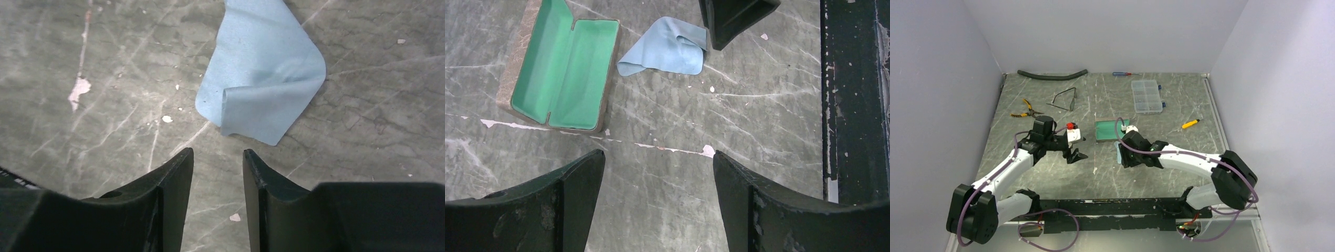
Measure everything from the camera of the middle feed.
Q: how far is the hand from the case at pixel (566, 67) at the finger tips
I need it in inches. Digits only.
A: 8.8
